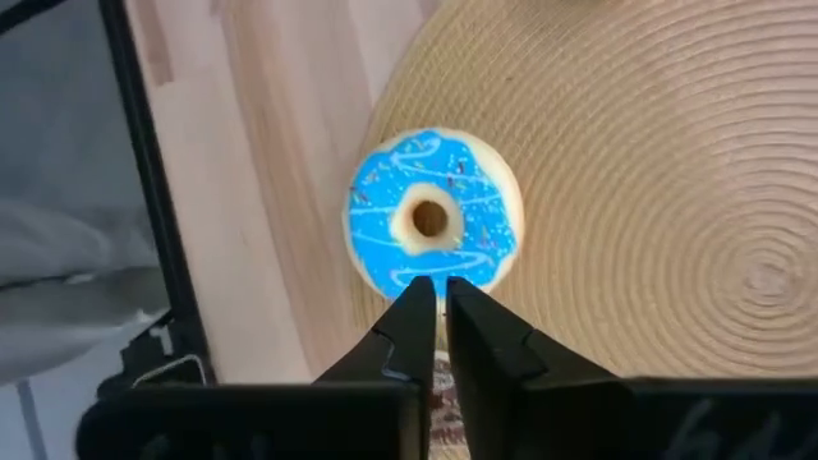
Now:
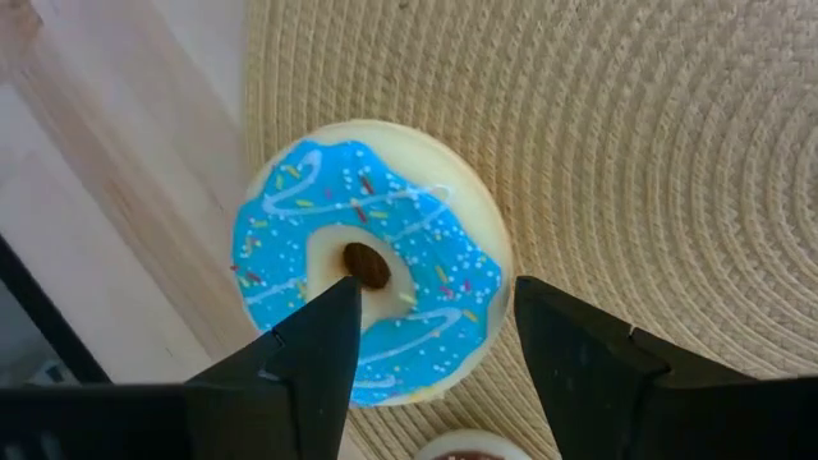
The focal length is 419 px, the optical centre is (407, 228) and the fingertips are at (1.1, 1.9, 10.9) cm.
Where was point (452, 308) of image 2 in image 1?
[482, 254]
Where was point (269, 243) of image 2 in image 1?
[384, 180]
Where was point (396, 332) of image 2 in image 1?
[441, 258]
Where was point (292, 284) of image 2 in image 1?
[387, 210]
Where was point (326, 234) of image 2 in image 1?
[422, 187]
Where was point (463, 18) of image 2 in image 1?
[540, 99]
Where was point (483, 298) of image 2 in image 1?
[502, 254]
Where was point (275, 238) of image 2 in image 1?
[390, 179]
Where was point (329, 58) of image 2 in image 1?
[452, 89]
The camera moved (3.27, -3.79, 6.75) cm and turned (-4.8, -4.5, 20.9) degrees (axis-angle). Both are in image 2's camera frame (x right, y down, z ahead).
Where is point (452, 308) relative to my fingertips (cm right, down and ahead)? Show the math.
Same point in image 1: (482, 254)
Lens distortion: small
Without the rotation = (482, 254) rotated by (4.8, 4.5, -20.9) degrees = (514, 185)
Parallax in y = 185 - 308 = -123 px
Pixels from centre = 185 - 228 = -43 px
Depth = (focal length * move down - pixels from centre * move ahead) / parallax = (419 * (-3.79) - (-43) * 6.75) / (-123) = (-1588.01 - (-290.25)) / (-123) = -1297.76 / (-123) = 10.6 cm
Right of the camera = (x - centre x) * depth / focal length = (452 - 407) * 10.6 / 419 = 1.1 cm
Down from the camera = (y - centre y) * depth / focal length = (308 - 228) * 10.6 / 419 = 2.0 cm
From the fingertips = (right, down, depth) - fingertips = (1.1, 2.0, 10.6) - (1.1, 1.9, 10.9) = (0.0, 0.1, -0.3) cm
Is that point where the fingertips would close? yes
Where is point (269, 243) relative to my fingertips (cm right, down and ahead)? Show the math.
Same point in image 1: (384, 180)
Lens distortion: small
Without the rotation = (384, 180) rotated by (4.8, 4.5, -20.9) degrees = (394, 151)
Parallax in x = 394 - 269 = 125 px
Pixels from centre = 394 - 407 = -13 px
Depth = (focal length * move right - pixels from centre * move ahead) / parallax = (419 * 3.27 - (-13) * 6.75) / 125 = (1370.13 - (-87.75)) / 125 = 1457.88 / 125 = 11.7 cm
Right of the camera = (x - centre x) * depth / focal length = (269 - 407) * 11.7 / 419 = -3.9 cm
Down from the camera = (y - centre y) * depth / focal length = (243 - 228) * 11.7 / 419 = 0.4 cm
From the fingertips = (right, down, depth) - fingertips = (-3.9, 0.4, 11.7) - (1.1, 1.9, 10.9) = (-5.0, -1.5, 0.8) cm
Is that point where the fingertips would close? maybe
